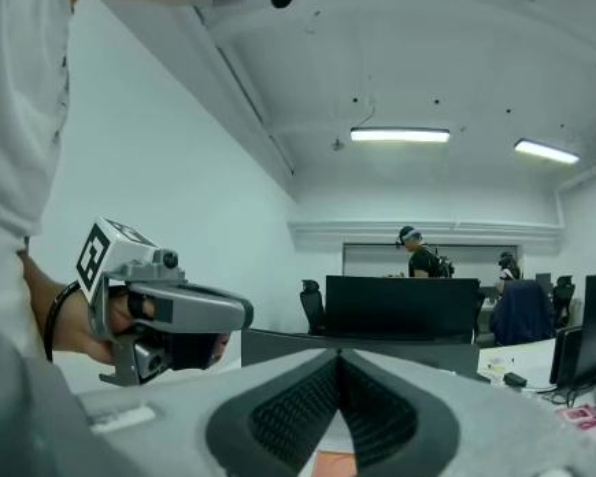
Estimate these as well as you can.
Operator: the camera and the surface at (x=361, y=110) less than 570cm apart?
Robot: Yes
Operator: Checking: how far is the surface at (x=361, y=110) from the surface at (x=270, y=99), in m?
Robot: 1.272m
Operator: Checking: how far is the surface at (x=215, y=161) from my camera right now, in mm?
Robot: 1856mm
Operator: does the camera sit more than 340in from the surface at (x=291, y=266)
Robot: No
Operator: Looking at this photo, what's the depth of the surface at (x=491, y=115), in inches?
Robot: 74.8in
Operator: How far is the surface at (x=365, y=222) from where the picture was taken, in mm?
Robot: 3158mm
